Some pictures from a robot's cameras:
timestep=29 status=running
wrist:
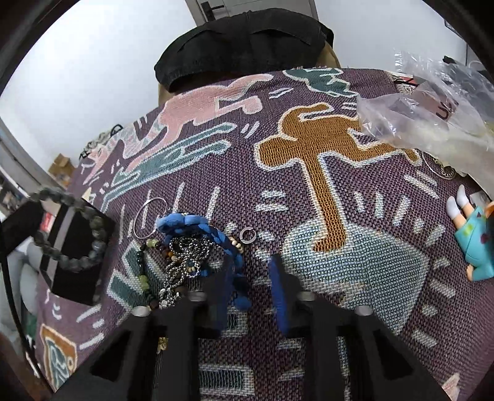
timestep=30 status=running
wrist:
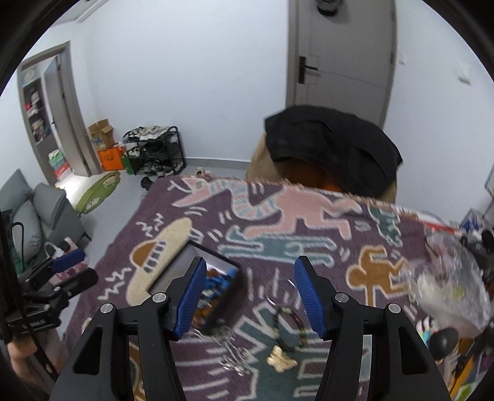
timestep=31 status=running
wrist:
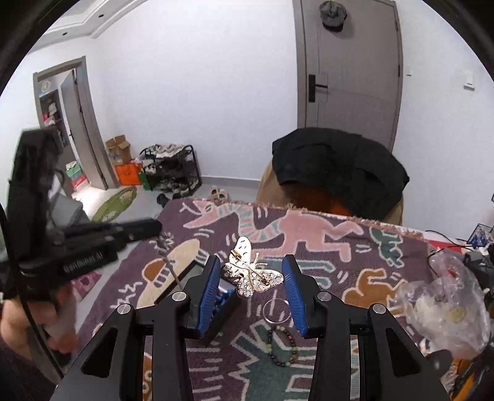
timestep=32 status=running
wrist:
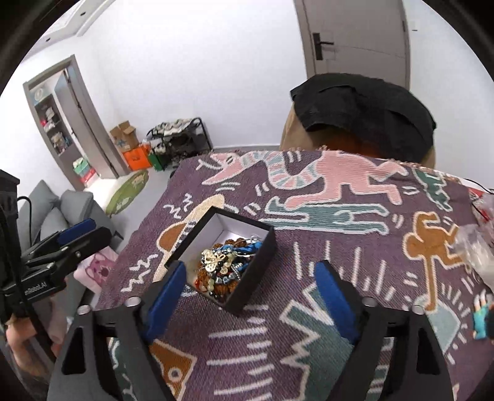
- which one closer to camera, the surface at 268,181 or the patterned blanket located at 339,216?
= patterned blanket located at 339,216
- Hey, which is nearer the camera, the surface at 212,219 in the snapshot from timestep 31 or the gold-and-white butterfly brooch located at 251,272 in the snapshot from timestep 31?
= gold-and-white butterfly brooch located at 251,272 in the snapshot from timestep 31
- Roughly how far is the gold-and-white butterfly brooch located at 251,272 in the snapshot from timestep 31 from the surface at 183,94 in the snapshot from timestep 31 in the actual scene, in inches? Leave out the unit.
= 74.3
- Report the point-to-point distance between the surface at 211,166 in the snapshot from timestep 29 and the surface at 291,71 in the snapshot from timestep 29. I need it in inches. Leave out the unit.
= 9.1
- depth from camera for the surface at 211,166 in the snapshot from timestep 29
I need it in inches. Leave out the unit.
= 7.7
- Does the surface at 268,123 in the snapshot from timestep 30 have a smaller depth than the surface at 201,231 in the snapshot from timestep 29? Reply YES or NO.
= NO
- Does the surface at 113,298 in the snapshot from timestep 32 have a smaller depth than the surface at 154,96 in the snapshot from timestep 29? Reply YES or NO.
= YES
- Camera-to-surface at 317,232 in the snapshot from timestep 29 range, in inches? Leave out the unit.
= 5.1
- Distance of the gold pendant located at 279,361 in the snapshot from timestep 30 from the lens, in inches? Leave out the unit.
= 8.3
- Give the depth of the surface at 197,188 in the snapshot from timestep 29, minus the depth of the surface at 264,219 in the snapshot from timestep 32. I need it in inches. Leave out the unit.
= -5.3
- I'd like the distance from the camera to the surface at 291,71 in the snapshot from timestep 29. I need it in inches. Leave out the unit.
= 10.0
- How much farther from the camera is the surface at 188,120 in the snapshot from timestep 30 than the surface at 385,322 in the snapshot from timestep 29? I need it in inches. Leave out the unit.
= 60.0
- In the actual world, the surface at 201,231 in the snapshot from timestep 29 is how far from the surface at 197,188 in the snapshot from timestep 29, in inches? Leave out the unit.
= 2.5
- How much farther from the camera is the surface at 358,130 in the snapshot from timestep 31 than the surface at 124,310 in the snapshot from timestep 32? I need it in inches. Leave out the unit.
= 48.5
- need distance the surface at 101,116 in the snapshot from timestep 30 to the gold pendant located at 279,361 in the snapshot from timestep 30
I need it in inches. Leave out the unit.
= 110.3
